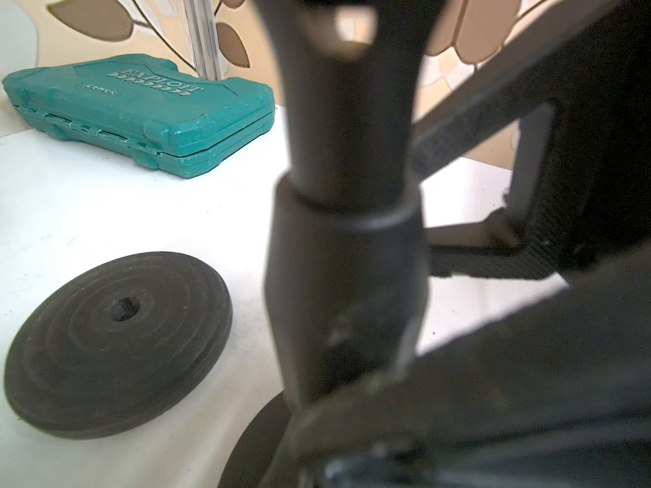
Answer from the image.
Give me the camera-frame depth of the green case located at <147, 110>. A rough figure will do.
0.30 metres from the camera.
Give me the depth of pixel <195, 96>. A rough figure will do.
0.34 metres from the camera.
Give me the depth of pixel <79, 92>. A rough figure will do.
0.31 metres from the camera.
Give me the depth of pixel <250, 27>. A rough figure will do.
0.53 metres from the camera.
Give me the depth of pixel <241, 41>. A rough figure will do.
0.55 metres from the camera.
